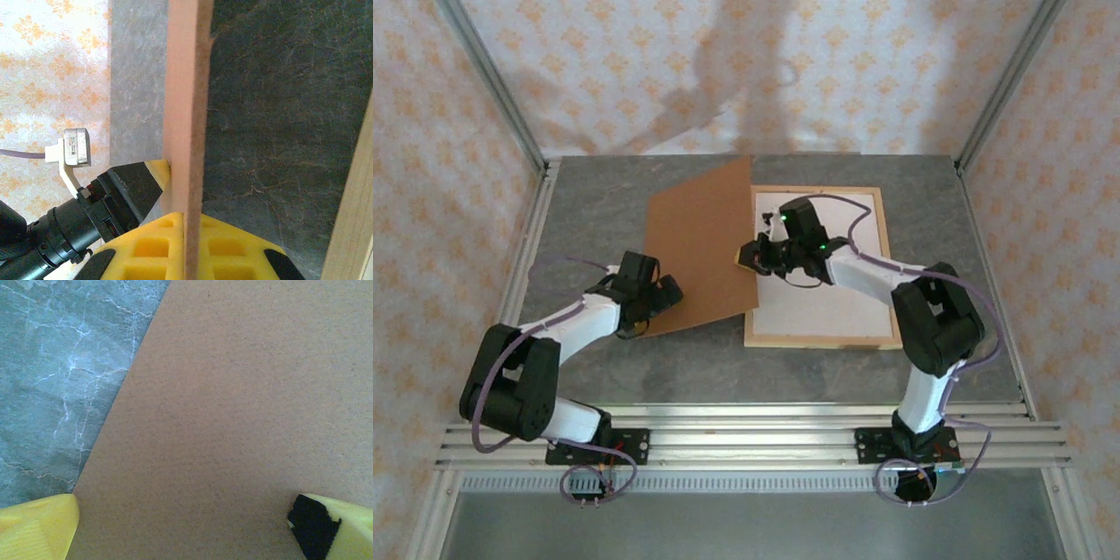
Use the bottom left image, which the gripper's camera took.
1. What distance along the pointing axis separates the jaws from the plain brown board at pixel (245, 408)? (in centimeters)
2.5 centimeters
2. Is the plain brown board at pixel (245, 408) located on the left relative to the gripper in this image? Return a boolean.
false
